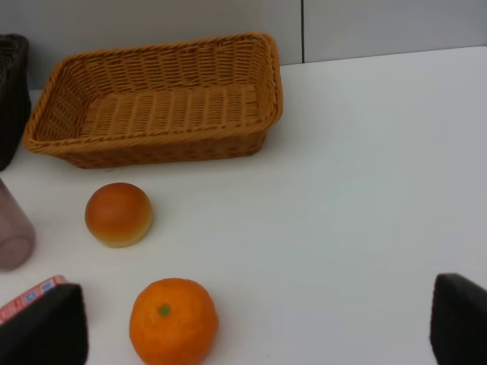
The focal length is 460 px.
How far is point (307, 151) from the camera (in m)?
0.545
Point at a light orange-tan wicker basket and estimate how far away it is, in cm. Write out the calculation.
Location: (153, 148)
Opposite edges: (31, 115), (282, 91)
Apparent span = √((282 - 31)² + (115 - 91)²) = 252 px
Physical span ≈ 29.1 cm
Distance from the camera = focal length · physical span / apparent span = 460 · 29.1 / 252 = 53.1 cm
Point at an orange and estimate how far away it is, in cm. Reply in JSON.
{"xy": [173, 323], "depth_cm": 35.5}
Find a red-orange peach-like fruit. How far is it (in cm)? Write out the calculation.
Location: (118, 215)
Opposite edges: (85, 215), (153, 215)
Apparent span = 153 - 85 = 68 px
Physical span ≈ 6.7 cm
Distance from the camera = focal length · physical span / apparent span = 460 · 6.7 / 68 = 45.3 cm
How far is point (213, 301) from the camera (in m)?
0.422
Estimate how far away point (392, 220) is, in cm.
46.1
